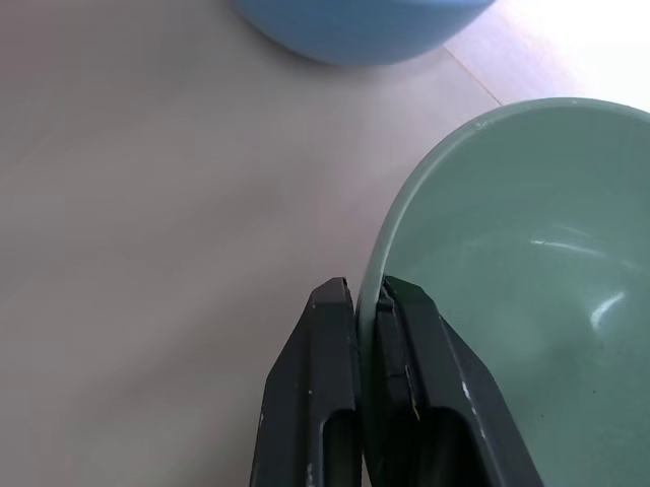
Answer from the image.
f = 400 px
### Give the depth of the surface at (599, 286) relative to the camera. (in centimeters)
12.9 cm

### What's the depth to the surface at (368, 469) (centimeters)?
6.8 cm

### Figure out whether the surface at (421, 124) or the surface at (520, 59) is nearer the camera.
The surface at (421, 124)

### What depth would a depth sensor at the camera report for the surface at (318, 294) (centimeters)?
7.7 cm

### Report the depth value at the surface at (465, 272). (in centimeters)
12.3 cm

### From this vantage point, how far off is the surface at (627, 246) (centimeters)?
12.7 cm

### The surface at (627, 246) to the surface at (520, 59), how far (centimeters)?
13.0 cm

